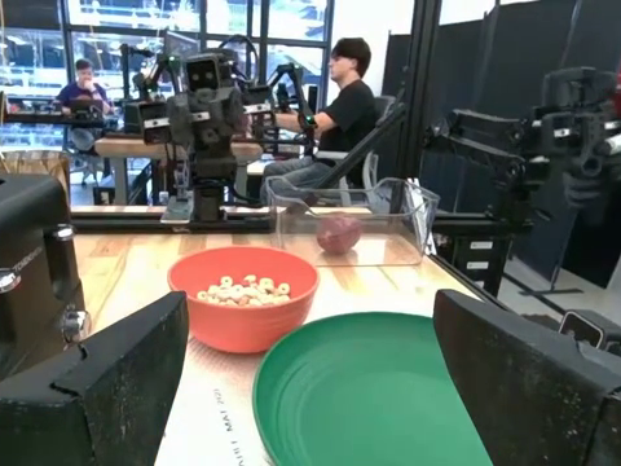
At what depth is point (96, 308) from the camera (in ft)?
1.511

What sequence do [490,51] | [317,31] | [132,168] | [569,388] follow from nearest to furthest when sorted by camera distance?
[569,388]
[132,168]
[490,51]
[317,31]

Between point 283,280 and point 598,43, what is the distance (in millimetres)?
3121

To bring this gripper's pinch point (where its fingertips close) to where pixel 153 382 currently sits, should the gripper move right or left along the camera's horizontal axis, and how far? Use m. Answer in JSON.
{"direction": "left", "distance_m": 0.032}

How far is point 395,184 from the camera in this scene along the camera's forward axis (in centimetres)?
79.1

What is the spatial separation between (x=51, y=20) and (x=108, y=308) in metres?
3.748

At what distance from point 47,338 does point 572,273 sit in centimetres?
387.2

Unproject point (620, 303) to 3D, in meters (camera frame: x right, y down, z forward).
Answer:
(2.088, 0.480, 3.000)

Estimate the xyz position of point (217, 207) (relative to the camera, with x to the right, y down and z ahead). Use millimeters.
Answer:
(-168, -45, 743)

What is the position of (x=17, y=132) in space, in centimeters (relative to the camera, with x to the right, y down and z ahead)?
(-230.2, -78.9, 308.6)

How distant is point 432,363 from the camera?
39.8 cm

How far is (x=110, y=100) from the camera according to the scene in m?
3.368

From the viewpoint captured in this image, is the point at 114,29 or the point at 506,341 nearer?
the point at 506,341

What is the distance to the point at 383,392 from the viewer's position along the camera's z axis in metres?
0.358

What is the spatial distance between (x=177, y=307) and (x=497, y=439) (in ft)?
0.234

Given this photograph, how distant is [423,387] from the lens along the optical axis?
14.60 inches

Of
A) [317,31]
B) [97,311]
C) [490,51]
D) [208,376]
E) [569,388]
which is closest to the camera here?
[569,388]

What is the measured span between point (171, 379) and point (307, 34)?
13.433 feet

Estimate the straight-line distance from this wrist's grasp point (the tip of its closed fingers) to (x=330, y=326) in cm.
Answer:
29.9

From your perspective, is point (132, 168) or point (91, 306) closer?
point (91, 306)

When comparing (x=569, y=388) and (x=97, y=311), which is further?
(x=97, y=311)

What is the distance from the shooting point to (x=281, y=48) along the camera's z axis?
3747mm

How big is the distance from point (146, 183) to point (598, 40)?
2.888 metres

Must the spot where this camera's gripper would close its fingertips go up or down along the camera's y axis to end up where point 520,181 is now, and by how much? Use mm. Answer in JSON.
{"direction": "up", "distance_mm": 120}

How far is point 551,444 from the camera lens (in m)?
0.071

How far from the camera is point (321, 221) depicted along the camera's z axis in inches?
25.58

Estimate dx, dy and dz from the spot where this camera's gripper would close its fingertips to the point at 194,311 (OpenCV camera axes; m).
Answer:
(-0.102, 0.048, 0.249)
